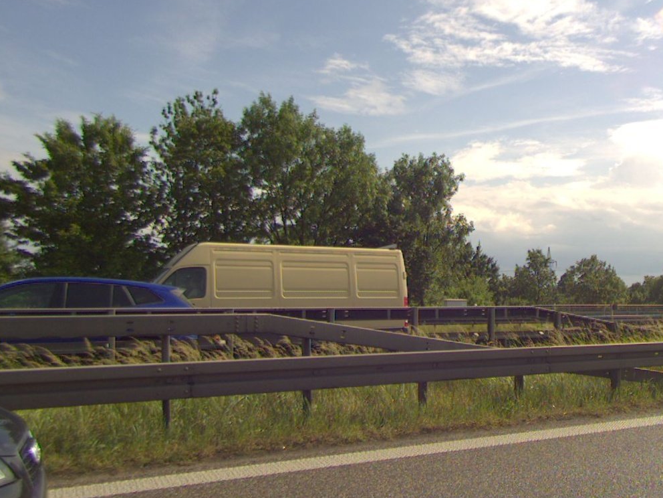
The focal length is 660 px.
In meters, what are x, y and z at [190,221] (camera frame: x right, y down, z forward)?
(-5.74, -1.08, 29.08)

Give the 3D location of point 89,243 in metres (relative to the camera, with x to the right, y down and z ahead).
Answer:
(-9.37, -0.16, 28.30)

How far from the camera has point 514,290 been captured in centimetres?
7540

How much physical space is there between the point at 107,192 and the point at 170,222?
2740 mm

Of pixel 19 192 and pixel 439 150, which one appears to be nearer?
pixel 19 192

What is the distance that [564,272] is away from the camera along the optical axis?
7593cm

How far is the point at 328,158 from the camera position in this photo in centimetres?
2962

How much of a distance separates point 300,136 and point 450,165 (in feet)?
34.8

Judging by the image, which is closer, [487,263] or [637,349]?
[637,349]

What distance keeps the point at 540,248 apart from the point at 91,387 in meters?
75.0

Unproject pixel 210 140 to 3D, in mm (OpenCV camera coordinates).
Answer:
(-5205, -4629, 30977)

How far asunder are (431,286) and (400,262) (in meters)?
1.01

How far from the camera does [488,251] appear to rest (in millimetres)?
72781

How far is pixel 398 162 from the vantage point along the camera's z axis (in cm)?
3541

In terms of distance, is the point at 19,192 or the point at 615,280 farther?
the point at 615,280

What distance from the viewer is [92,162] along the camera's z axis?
95.5ft

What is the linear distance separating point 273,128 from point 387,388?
73.8 feet

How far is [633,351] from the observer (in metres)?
8.03

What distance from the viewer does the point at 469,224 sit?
3360 cm

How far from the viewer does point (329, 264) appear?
15.5m

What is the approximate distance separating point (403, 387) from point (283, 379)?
82.9 inches

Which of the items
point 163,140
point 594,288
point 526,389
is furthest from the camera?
point 594,288

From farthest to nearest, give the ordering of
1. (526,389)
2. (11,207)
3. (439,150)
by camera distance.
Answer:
1. (439,150)
2. (11,207)
3. (526,389)
